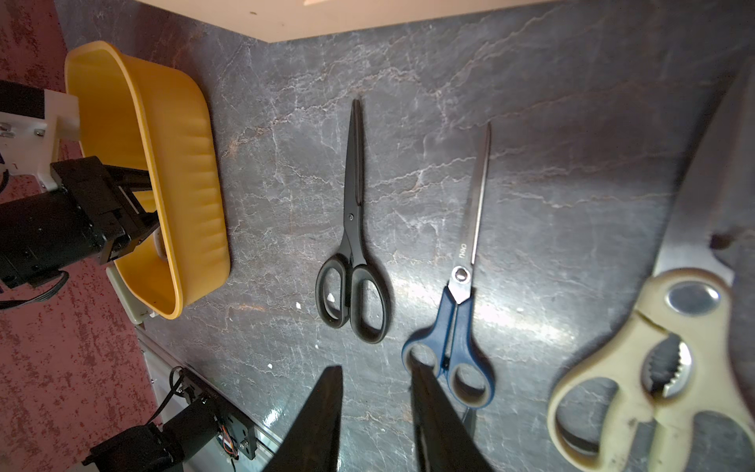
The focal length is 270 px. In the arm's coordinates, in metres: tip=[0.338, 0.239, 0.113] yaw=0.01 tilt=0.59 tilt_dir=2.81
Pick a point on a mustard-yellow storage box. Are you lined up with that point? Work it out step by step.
Mustard-yellow storage box: at (183, 183)
Where the gripper would land: (452, 279)
Gap right in the picture ≈ -0.241 m
Gap up in the picture ≈ 0.047 m
Picture right, in the arm's axes = (cos(yaw), sin(yaw)) = (cos(0.01), sin(0.01)) = (1.000, 0.010)
Picture up, in the arm's axes = (-sin(yaw), cos(yaw)) = (-0.010, 1.000)
Move = gap right · picture right + gap up · picture up = -0.241 · (1.000, 0.010) + 0.047 · (-0.010, 1.000) = (-0.241, 0.045) m
Target = tip + move = (0.338, 0.239) + (-0.241, 0.045) = (0.097, 0.284) m
Distance to move = √((-0.241)² + 0.045²) = 0.245 m
Lined up (within 0.02 m)? 0.245 ≥ 0.02, so no
